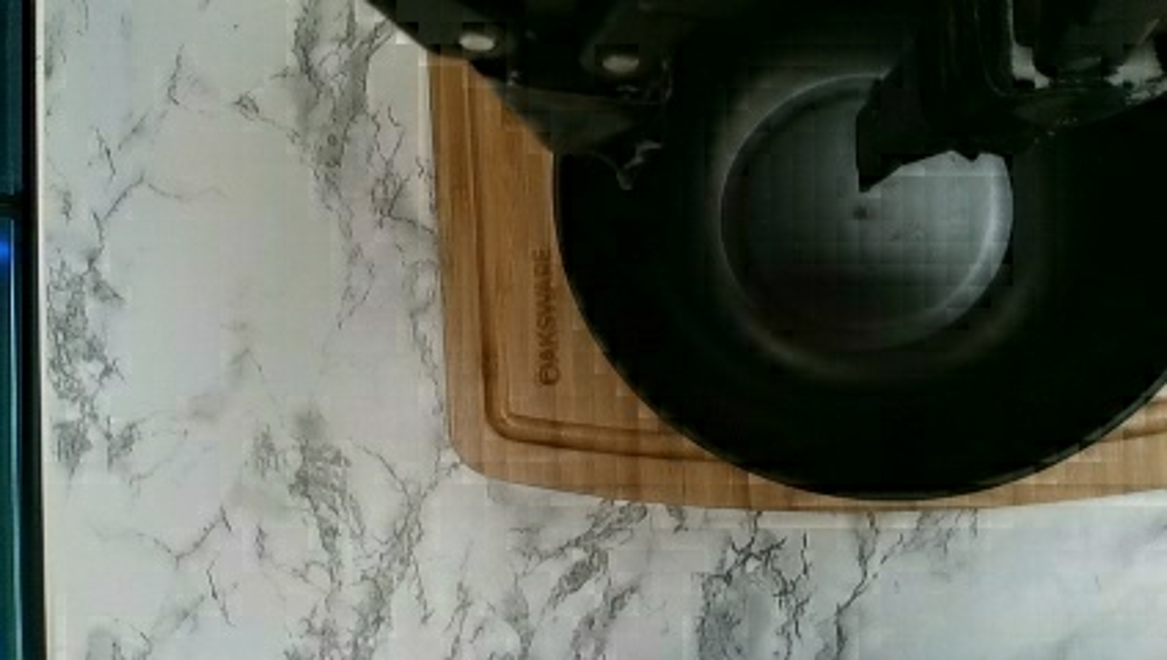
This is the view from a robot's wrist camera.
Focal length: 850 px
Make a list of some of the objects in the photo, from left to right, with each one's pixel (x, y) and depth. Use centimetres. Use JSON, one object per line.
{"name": "wooden cutting board", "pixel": [532, 397], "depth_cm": 30.5}
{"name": "black bowl", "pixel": [956, 325], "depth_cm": 26.8}

